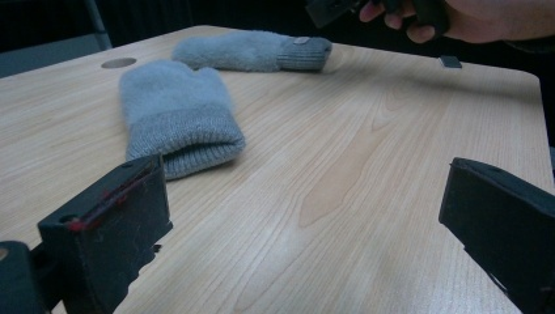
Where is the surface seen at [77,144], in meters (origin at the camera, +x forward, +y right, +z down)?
(0.249, -0.176, -0.011)

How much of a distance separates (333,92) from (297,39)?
104 millimetres

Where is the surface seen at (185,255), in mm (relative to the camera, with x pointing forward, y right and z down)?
(156, -51, 54)

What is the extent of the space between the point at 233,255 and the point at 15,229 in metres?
0.138

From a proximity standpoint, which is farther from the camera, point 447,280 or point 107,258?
point 447,280

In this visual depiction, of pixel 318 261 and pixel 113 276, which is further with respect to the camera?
pixel 318 261

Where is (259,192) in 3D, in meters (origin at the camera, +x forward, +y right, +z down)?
(0.194, -0.012, 0.024)

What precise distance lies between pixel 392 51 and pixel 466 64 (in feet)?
0.377

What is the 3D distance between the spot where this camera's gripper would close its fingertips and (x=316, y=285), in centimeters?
6.2

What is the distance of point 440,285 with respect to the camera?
13.7cm

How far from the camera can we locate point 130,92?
25.8cm

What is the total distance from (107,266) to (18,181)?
214 mm

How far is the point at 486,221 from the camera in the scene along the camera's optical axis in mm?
75

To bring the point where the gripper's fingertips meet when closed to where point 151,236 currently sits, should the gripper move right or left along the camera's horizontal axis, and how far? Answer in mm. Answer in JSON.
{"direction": "left", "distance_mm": 45}

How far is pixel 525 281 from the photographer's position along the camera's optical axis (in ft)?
0.216

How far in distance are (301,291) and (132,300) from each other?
0.082 m

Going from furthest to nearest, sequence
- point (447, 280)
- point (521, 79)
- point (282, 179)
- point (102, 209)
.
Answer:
point (521, 79)
point (282, 179)
point (447, 280)
point (102, 209)

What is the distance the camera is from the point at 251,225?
0.563 feet

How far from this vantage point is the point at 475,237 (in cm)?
7.9

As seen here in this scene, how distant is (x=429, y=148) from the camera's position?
0.229 metres

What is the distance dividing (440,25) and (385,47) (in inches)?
7.85

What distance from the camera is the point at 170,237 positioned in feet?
0.544

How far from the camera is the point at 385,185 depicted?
196 millimetres

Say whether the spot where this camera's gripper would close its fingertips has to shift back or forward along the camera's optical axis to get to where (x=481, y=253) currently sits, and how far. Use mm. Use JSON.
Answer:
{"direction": "back", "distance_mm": 36}

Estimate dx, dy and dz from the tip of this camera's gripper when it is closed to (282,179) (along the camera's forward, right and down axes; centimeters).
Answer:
(9.1, -0.6, 0.9)

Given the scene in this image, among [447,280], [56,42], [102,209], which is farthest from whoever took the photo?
[56,42]

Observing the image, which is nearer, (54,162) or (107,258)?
(107,258)
